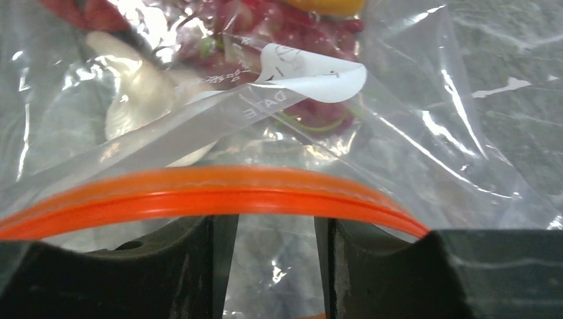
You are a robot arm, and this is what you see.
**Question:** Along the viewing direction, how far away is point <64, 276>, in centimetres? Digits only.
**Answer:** 4.0

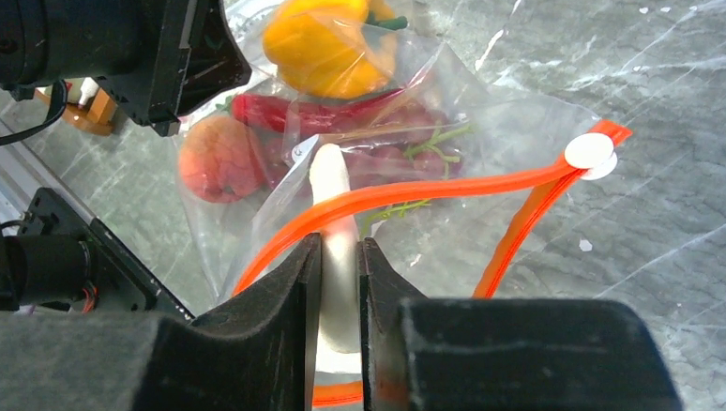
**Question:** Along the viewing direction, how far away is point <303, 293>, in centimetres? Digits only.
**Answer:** 9.4

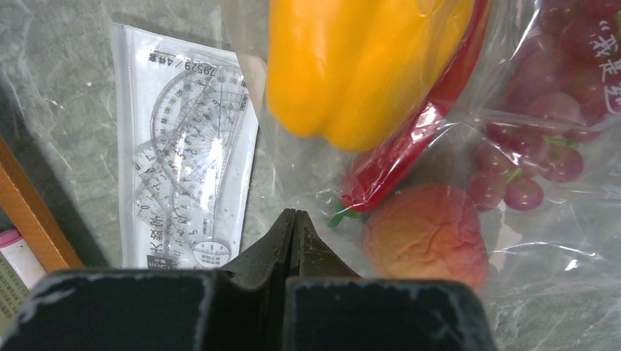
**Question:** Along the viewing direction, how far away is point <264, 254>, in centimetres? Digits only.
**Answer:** 8.9

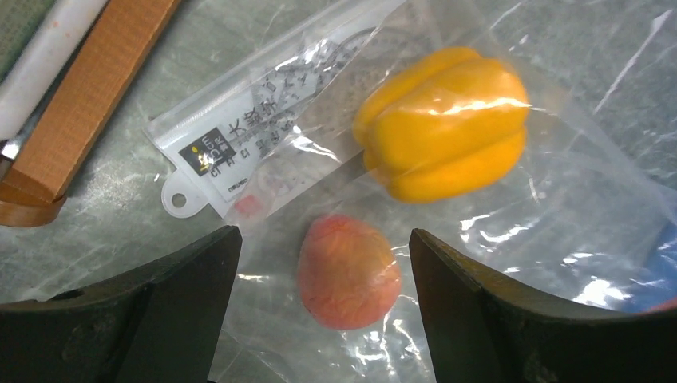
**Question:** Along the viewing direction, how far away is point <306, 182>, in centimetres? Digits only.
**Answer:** 21.7

